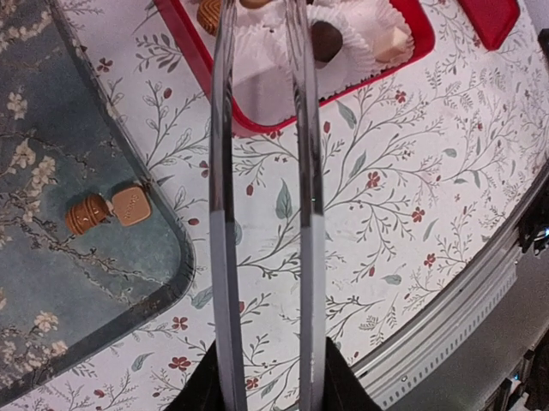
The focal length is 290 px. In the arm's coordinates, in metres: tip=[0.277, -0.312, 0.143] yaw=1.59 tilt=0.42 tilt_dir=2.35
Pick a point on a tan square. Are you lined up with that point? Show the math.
Tan square: at (130, 203)
Where the gripper would land: (218, 241)
Offset right in the picture ≈ -0.062 m
Offset up in the picture ≈ 0.036 m
Picture right, in the arm's axes = (cos(yaw), sin(yaw)) = (cos(1.59), sin(1.59)) = (-0.019, 1.000)
Picture up, in the arm's axes = (-sin(yaw), cos(yaw)) = (-1.000, -0.019)
Move = offset right × picture right + offset up × picture up = -0.062 × (-0.019, 1.000) + 0.036 × (-1.000, -0.019) = (-0.035, -0.063) m
Goal = tip + move = (0.277, -0.312) + (-0.035, -0.063) = (0.242, -0.375) m
Length of the move = √((-0.035)² + (-0.063)²) = 0.072 m
Lined up (within 0.02 m)? 0.072 ≥ 0.02, so no
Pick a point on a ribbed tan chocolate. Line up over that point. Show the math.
Ribbed tan chocolate: at (88, 213)
Where the gripper would land: (218, 241)
Offset right in the picture ≈ -0.092 m
Offset up in the picture ≈ 0.032 m
Picture right, in the arm's axes = (cos(yaw), sin(yaw)) = (cos(1.59), sin(1.59)) = (-0.019, 1.000)
Picture up, in the arm's axes = (-sin(yaw), cos(yaw)) = (-1.000, -0.019)
Move = offset right × picture right + offset up × picture up = -0.092 × (-0.019, 1.000) + 0.032 × (-1.000, -0.019) = (-0.030, -0.093) m
Goal = tip + move = (0.277, -0.312) + (-0.030, -0.093) = (0.247, -0.405) m
Length of the move = √((-0.030)² + (-0.093)²) = 0.098 m
Lined up already (within 0.02 m)? 0.098 ≥ 0.02, so no
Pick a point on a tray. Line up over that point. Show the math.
Tray: at (176, 17)
Where the gripper would land: (218, 241)
Offset right in the picture ≈ -0.030 m
Offset up in the picture ≈ 0.155 m
Picture right, in the arm's axes = (cos(yaw), sin(yaw)) = (cos(1.59), sin(1.59)) = (-0.019, 1.000)
Picture up, in the arm's axes = (-sin(yaw), cos(yaw)) = (-1.000, -0.019)
Move = offset right × picture right + offset up × picture up = -0.030 × (-0.019, 1.000) + 0.155 × (-1.000, -0.019) = (-0.154, -0.033) m
Goal = tip + move = (0.277, -0.312) + (-0.154, -0.033) = (0.123, -0.345) m
Length of the move = √((-0.154)² + (-0.033)²) = 0.157 m
Lined up already (within 0.02 m)? 0.157 ≥ 0.02, so no
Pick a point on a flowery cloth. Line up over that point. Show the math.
Flowery cloth: at (435, 149)
Where the gripper would land: (218, 241)
Offset right in the picture ≈ 0.225 m
Offset up in the picture ≈ 0.076 m
Picture right, in the arm's axes = (cos(yaw), sin(yaw)) = (cos(1.59), sin(1.59)) = (-0.019, 1.000)
Picture up, in the arm's axes = (-sin(yaw), cos(yaw)) = (-1.000, -0.019)
Move = offset right × picture right + offset up × picture up = 0.225 × (-0.019, 1.000) + 0.076 × (-1.000, -0.019) = (-0.080, 0.224) m
Goal = tip + move = (0.277, -0.312) + (-0.080, 0.224) = (0.197, -0.088) m
Length of the move = √((-0.080)² + 0.224²) = 0.238 m
Lined up already (within 0.02 m)? 0.238 ≥ 0.02, so no
